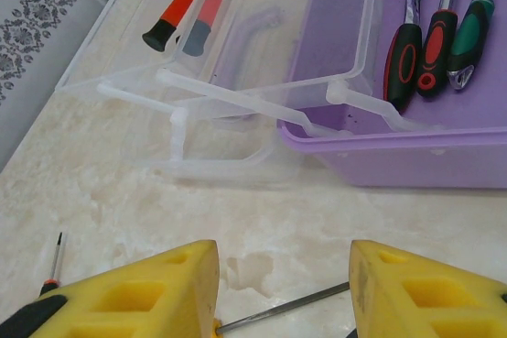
To get the tool kit seen at x=456, y=68 to the horizontal middle of the wrist-camera image, which way does it need to be moved sideways?
Left
To bring the bare screwdriver shaft seen at x=293, y=305 over to the tool kit seen at x=456, y=68, does the robot need to move it down or up in the image?
Up
Across the image, toward the tool kit seen at x=456, y=68, which way does the bare screwdriver shaft seen at x=293, y=305 need to go? Left or right?
Right
